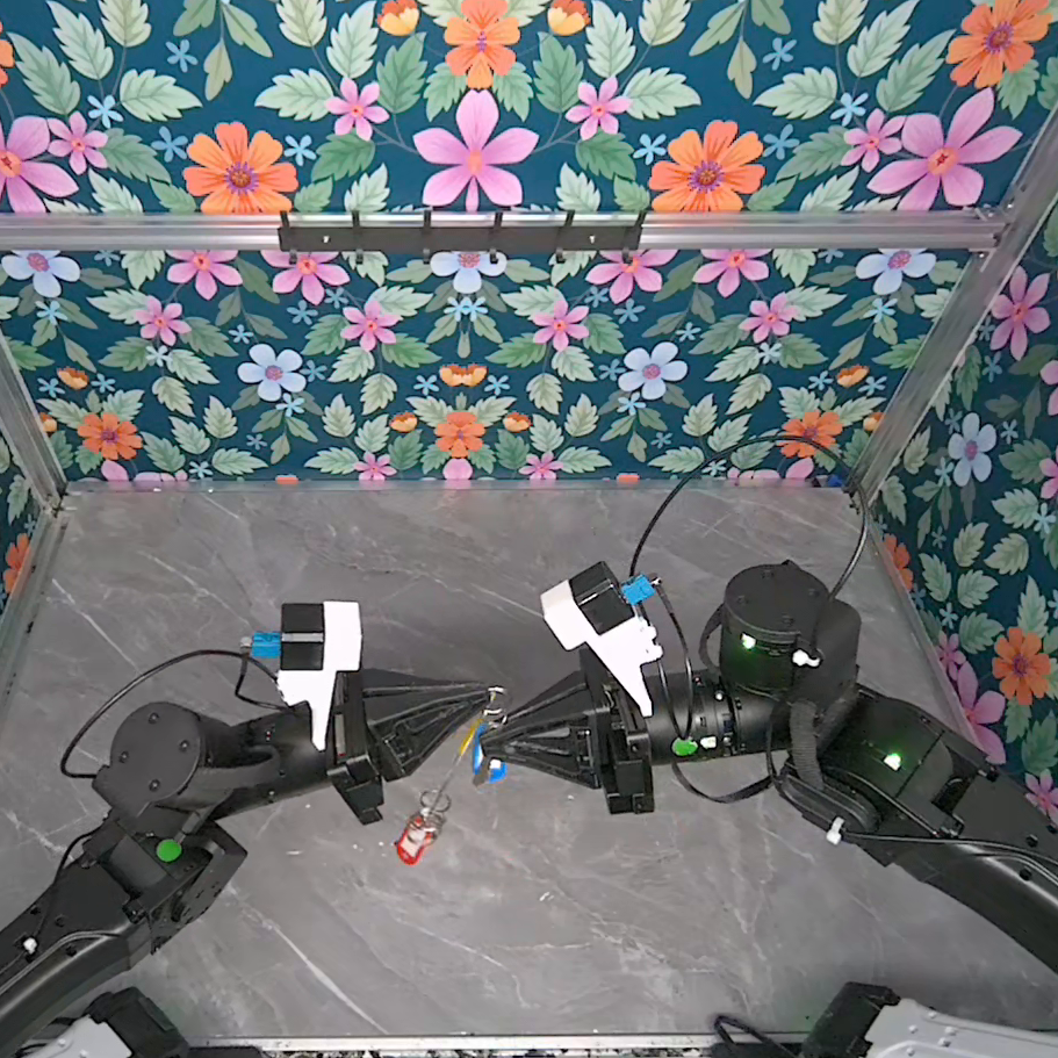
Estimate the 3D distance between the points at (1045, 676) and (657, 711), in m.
0.675
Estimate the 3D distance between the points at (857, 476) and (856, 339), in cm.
23.6
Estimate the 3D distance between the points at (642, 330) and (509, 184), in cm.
26.7
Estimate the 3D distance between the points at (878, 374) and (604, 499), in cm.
38.9
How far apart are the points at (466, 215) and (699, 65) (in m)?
0.272
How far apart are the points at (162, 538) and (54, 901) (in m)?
0.730
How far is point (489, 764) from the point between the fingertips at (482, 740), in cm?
2.2
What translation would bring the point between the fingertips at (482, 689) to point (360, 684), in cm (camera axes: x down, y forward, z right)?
-0.4, -0.6, -7.8
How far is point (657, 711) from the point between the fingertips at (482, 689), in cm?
10.9
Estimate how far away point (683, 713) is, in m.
0.523
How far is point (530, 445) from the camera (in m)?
1.224
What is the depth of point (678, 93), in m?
0.849
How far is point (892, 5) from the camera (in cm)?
79.0
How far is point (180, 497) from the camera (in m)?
1.226
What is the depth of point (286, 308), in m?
1.050
